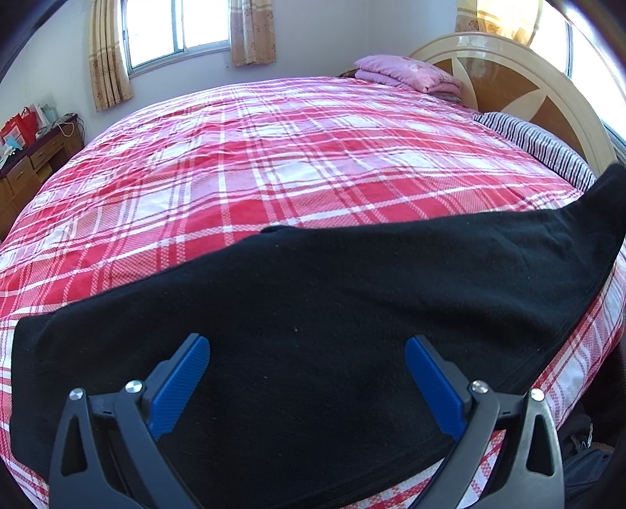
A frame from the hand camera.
camera to the spot at column 311, row 412 distance pls
Reply in plain English.
=> About 94 millimetres from the camera.
Where in the image can you see the bed?
=> column 274, row 156
What's the camera depth reading for the spot at column 287, row 199? Reply in plain English.
=> Depth: 203 millimetres.
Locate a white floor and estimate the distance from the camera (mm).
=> The camera can't see the white floor from here.
What's the camera depth reading for the black pants at column 313, row 313? Reply in plain English.
=> That's 122 millimetres.
